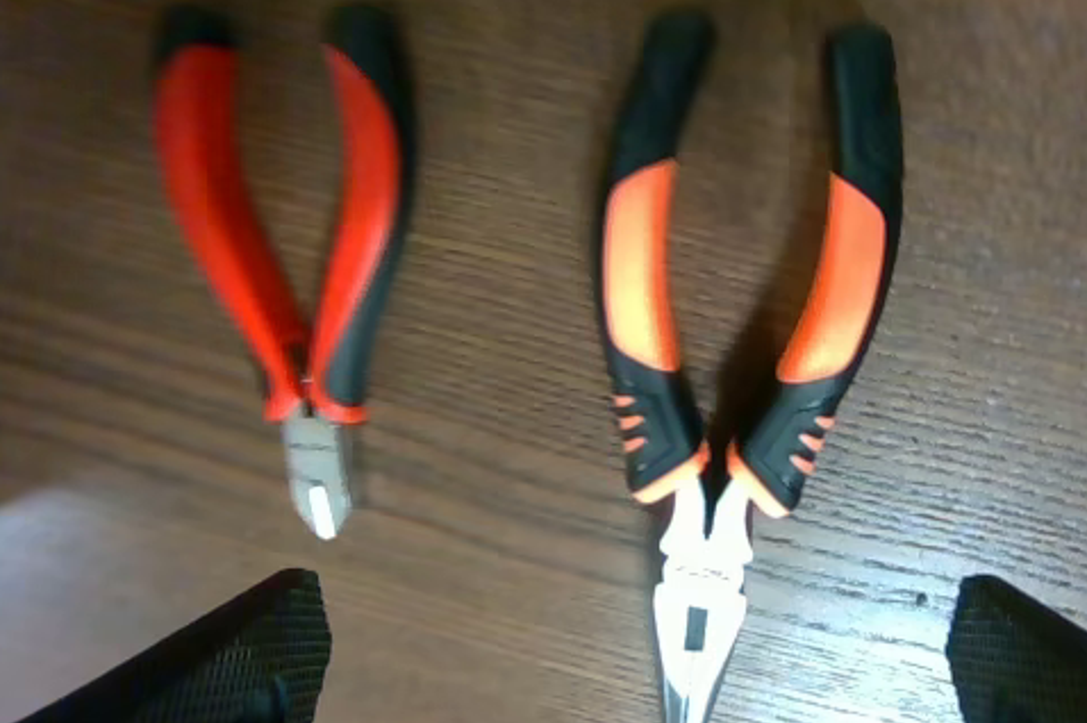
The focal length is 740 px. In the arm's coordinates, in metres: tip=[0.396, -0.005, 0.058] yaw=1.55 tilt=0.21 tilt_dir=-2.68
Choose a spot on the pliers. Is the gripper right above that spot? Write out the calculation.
Pliers: at (312, 358)
Spot straight below the gripper: (663, 458)
Gap right in the image ≈ -0.074 m
Gap up in the image ≈ 0.015 m
Image right, in the arm's axes = (cos(yaw), sin(yaw)) = (cos(1.55), sin(1.55)) = (0.021, 1.000)
Image up, in the arm's axes = (-sin(yaw), cos(yaw)) = (-1.000, 0.021)
Move = gap right × image right + gap up × image up = -0.074 × (0.021, 1.000) + 0.015 × (-1.000, 0.021) = (-0.017, -0.074) m
New position = tip + move = (0.396, -0.005) + (-0.017, -0.074) = (0.379, -0.079) m
Length of the move = √((-0.017)² + (-0.074)²) = 0.076 m
Lined up (within 0.02 m)? 0.076 ≥ 0.02, so no
